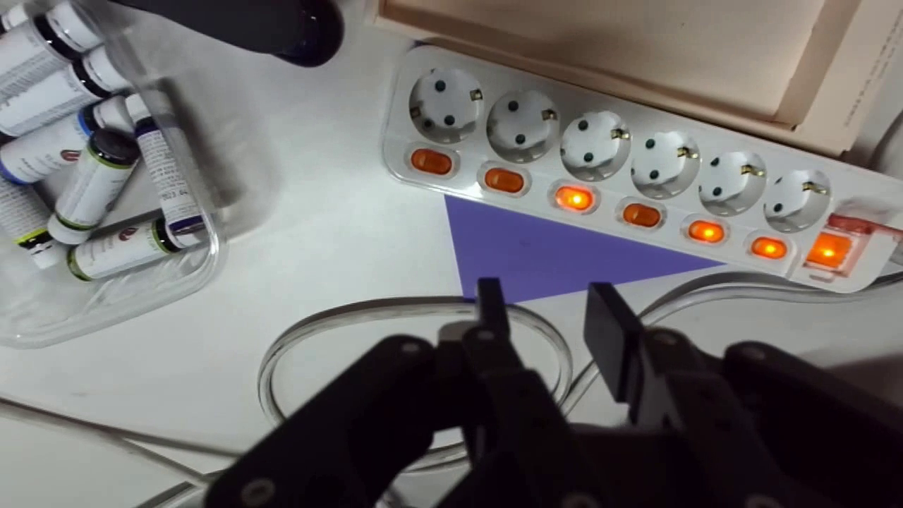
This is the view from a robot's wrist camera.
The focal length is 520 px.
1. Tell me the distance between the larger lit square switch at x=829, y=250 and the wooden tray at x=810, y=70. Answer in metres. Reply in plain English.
It's about 0.107 metres.
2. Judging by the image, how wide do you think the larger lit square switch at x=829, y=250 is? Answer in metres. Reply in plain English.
Approximately 0.022 metres.
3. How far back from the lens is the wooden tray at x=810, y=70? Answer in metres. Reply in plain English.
The camera is 0.297 metres from the wooden tray at x=810, y=70.
